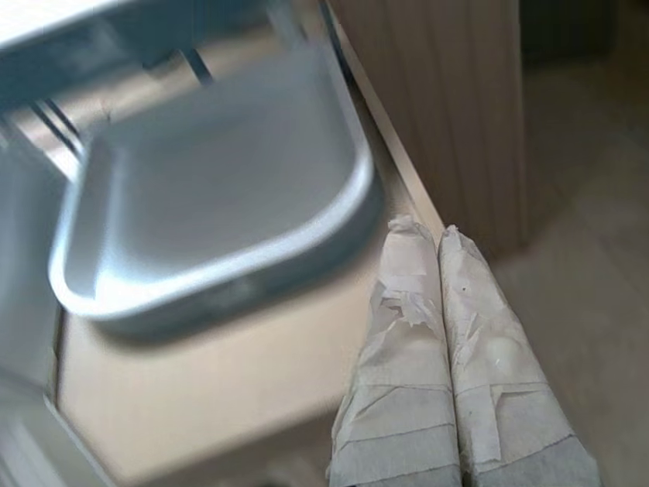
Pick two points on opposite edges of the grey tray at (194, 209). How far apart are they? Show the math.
True size ≈ 34.7 cm
Edges: (49, 270), (365, 139)
Apparent size = sqrt((365 - 49)^2 + (270 - 139)^2) = 342 px
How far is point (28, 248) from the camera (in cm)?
55.2
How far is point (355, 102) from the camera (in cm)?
61.1
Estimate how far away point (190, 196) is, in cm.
61.0
